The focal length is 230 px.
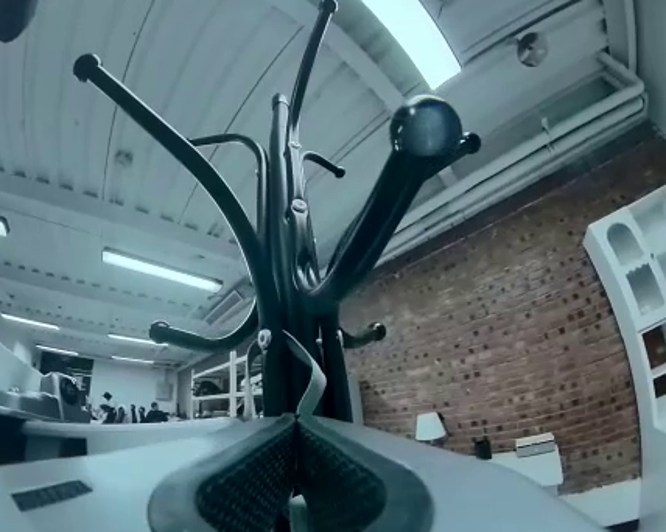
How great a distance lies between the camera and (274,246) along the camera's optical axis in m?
0.160

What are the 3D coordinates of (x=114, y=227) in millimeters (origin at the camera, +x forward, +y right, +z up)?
(1616, -1980, 423)

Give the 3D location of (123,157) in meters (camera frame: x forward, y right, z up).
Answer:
(1.257, -1.476, 0.857)

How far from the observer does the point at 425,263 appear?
6.870 ft

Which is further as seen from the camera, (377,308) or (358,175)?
(377,308)

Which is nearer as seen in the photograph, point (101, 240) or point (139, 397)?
point (101, 240)

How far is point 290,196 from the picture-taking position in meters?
0.181

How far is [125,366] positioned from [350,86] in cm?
616.6

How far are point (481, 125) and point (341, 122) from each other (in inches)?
42.60

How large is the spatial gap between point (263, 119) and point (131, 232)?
1.590 meters

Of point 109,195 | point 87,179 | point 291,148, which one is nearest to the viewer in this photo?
point 291,148

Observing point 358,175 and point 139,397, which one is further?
point 139,397

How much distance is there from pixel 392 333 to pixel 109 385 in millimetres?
5915

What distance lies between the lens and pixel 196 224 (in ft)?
6.592

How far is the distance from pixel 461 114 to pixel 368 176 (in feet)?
2.779

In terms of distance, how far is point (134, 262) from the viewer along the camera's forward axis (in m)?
1.676

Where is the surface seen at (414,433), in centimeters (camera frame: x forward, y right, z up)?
(165.5, 73.4, -136.6)

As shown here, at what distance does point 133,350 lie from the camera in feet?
11.393

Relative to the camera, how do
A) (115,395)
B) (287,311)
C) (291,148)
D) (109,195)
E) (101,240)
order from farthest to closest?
1. (115,395)
2. (101,240)
3. (109,195)
4. (291,148)
5. (287,311)

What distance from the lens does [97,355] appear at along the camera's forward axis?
3.342 metres

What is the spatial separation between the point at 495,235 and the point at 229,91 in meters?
2.099

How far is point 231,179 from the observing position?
5.547 feet

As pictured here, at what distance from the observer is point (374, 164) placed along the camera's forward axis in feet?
5.973
